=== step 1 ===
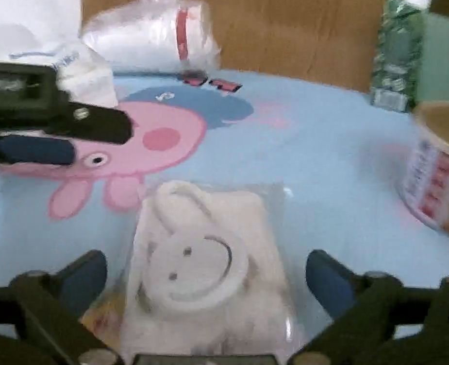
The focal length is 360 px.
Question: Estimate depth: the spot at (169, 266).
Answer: Approximately 0.13 metres

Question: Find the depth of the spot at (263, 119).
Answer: Approximately 0.29 metres

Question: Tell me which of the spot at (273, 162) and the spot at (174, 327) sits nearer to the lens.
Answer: The spot at (174, 327)

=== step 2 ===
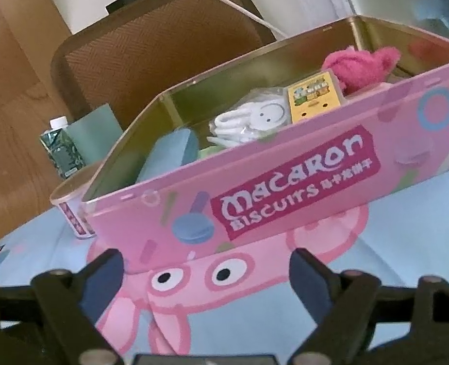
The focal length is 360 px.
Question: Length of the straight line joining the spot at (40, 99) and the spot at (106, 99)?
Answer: Approximately 0.11 metres

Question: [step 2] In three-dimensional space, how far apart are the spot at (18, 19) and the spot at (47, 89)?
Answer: Approximately 0.12 metres

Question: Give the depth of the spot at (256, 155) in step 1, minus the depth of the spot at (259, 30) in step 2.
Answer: -0.26 metres

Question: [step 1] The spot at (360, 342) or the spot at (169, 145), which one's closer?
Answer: The spot at (360, 342)

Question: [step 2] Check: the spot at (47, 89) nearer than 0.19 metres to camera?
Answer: No

